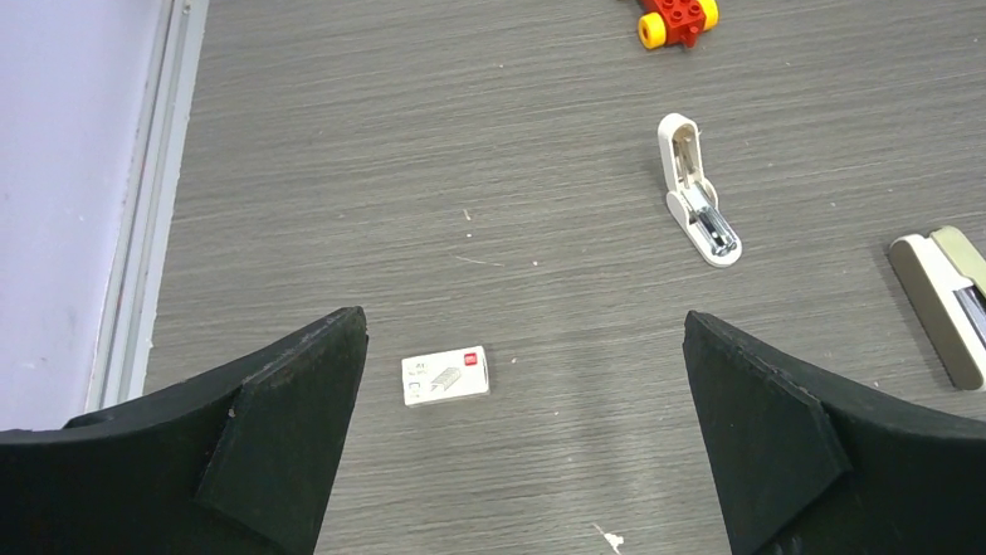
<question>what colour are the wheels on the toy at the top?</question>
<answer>the toy's wheels are yellow.</answer>
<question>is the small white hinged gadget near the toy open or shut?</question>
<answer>it's open</answer>
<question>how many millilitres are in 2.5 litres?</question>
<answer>2500 millilitres</answer>
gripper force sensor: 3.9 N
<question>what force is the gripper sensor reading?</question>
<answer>the gripper force sensor reads 3.9 N.</answer>
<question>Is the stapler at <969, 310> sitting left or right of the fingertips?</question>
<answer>right</answer>
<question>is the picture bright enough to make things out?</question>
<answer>yes, it's well lit and the objects are easy to see.</answer>
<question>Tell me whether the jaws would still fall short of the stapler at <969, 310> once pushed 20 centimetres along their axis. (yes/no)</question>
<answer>no</answer>
